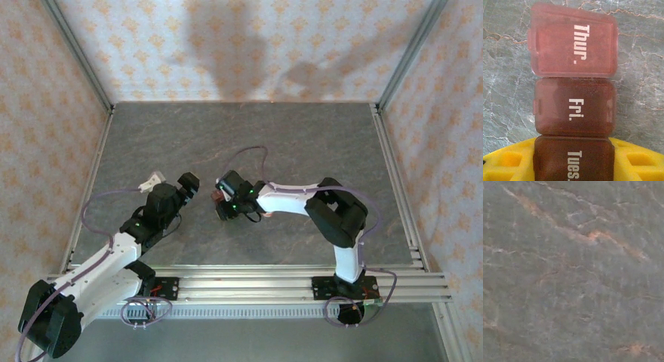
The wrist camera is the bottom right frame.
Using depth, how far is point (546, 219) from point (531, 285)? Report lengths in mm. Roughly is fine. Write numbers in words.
Sixty-one millimetres
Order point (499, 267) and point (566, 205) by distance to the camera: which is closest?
Point (499, 267)
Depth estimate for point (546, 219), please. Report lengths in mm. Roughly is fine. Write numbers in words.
Two hundred ninety-six millimetres
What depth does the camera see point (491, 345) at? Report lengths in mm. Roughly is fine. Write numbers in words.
Two hundred twenty-nine millimetres
